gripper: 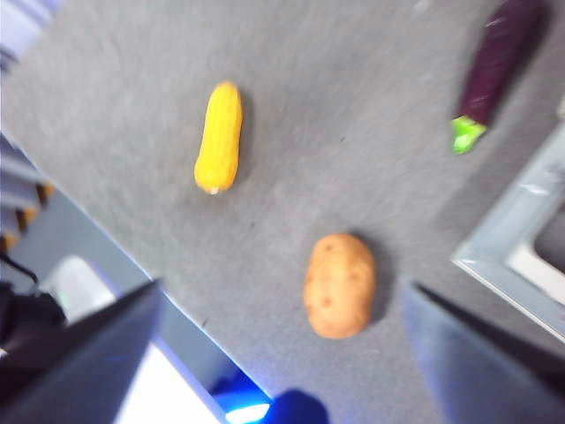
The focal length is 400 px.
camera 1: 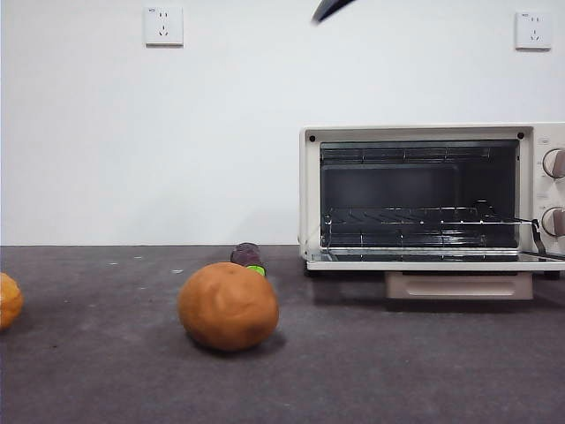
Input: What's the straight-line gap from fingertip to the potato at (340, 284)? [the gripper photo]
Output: roughly 21.2 cm
